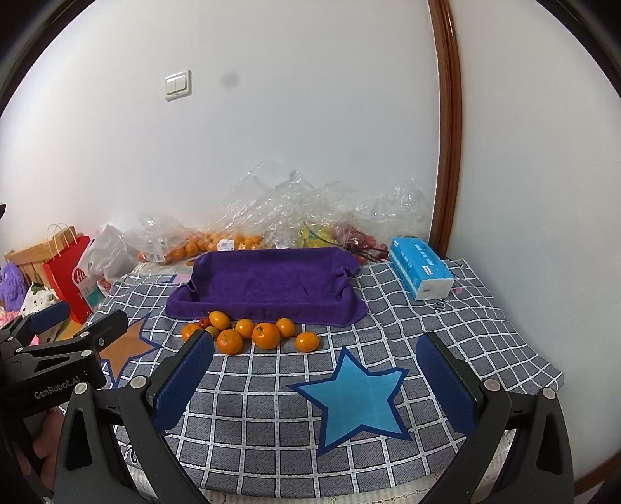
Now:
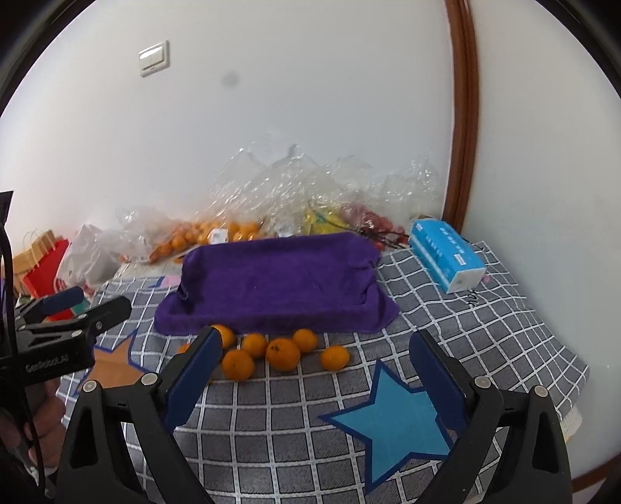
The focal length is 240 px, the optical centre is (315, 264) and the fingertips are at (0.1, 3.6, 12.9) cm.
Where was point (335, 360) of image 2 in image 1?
[306, 343]
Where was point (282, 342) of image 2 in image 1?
[265, 325]
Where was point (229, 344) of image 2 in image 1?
[225, 326]
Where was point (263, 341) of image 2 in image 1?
[252, 325]
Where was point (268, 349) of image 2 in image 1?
[254, 330]
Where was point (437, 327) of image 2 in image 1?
[400, 325]
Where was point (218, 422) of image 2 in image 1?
[206, 383]
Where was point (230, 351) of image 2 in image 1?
[224, 330]
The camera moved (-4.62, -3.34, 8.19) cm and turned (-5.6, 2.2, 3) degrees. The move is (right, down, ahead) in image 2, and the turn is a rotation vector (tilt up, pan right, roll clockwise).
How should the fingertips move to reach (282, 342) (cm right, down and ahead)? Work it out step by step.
Same point in image 1: (265, 325)
Lens distortion: small
Without the rotation = (265, 325) rotated by (5.6, -2.2, -3) degrees = (259, 304)
Shift in y = 304 - 342 = -38 px
Pixels from centre = 304 - 264 = 40 px
Depth = (focal length * move down - pixels from centre * move ahead) / shift = (240 * (-3.34) - 40 * 8.19) / (-38) = (-801.6 - 327.6) / (-38) = -1129.2 / (-38) = 29.7 cm
Right of the camera ≈ -4.2 cm
Down from the camera ≈ 10.1 cm
From the fingertips = (right, down, depth) - fingertips = (-4.2, 10.1, 29.7) - (0.1, 3.6, 12.9) = (-4.3, 6.5, 16.8) cm
Between the fingers? no
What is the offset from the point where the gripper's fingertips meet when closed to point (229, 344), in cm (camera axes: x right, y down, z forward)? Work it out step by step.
Same point in image 1: (225, 326)
Lens distortion: small
Without the rotation = (225, 326) rotated by (5.6, -2.2, -3) degrees = (219, 307)
Shift in y = 307 - 344 = -37 px
Pixels from centre = 307 - 264 = 43 px
Depth = (focal length * move down - pixels from centre * move ahead) / shift = (240 * (-3.34) - 43 * 8.19) / (-37) = (-801.6 - 352.17) / (-37) = -1153.77 / (-37) = 31.2 cm
Right of the camera ≈ -12.0 cm
Down from the camera ≈ 11.3 cm
From the fingertips = (right, down, depth) - fingertips = (-12.0, 11.3, 31.2) - (0.1, 3.6, 12.9) = (-12.1, 7.7, 18.3) cm
Between the fingers? no
